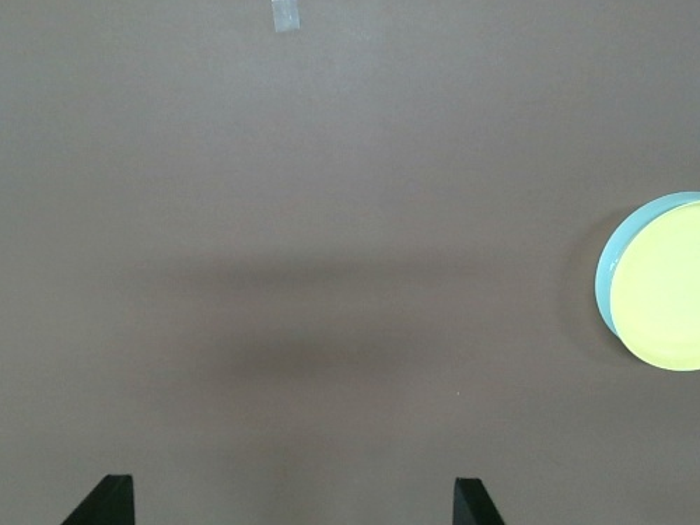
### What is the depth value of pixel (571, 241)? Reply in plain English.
About 59 cm from the camera.

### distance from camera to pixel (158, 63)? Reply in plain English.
Estimated at 53 cm.

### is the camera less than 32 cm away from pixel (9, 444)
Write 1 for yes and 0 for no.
0

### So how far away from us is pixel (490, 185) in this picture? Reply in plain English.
Roughly 57 cm.

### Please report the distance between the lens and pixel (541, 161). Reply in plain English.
Roughly 57 cm.

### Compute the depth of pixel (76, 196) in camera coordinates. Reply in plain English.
Looks like 55 cm.

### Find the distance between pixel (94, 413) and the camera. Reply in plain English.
About 60 cm from the camera.

